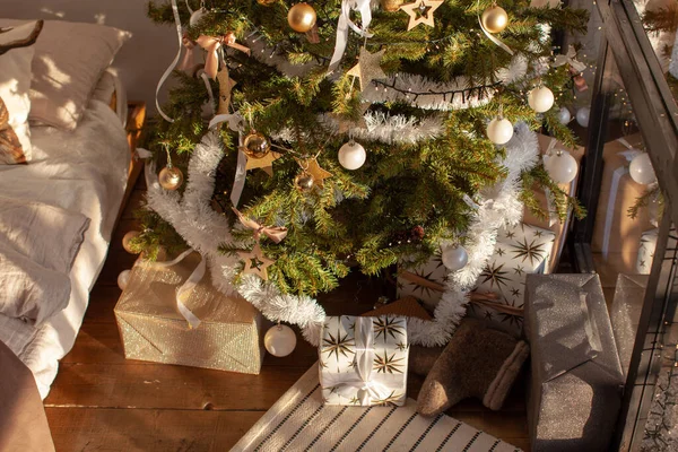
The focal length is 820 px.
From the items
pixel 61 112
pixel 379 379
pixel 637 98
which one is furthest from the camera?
pixel 61 112

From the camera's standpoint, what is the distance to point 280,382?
6.19 feet

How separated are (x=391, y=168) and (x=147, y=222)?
0.66 meters

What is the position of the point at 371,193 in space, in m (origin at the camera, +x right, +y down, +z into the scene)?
(0.07, -0.07, 1.75)

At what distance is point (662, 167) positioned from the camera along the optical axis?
133 centimetres

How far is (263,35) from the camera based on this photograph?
1.54m

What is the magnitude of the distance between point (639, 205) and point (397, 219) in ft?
1.61

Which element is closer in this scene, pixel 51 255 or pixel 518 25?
pixel 518 25

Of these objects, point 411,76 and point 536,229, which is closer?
point 411,76

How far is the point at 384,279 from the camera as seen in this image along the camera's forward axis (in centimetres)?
206

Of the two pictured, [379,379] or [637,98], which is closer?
[637,98]

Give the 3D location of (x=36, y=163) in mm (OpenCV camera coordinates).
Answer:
(-751, -156, 2033)

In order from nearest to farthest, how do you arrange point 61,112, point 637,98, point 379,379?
point 637,98 < point 379,379 < point 61,112

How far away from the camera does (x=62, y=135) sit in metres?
2.10

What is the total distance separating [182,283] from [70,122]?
551 millimetres

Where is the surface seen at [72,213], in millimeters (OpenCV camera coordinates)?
(-604, -30, 1857)

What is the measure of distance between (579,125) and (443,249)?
0.55 m

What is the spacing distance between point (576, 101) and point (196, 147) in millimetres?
955

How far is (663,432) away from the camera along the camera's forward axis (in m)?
1.51

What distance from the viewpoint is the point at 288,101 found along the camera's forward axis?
1.59m

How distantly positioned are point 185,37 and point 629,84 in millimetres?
851

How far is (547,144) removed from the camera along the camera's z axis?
194cm

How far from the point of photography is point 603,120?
74.0 inches
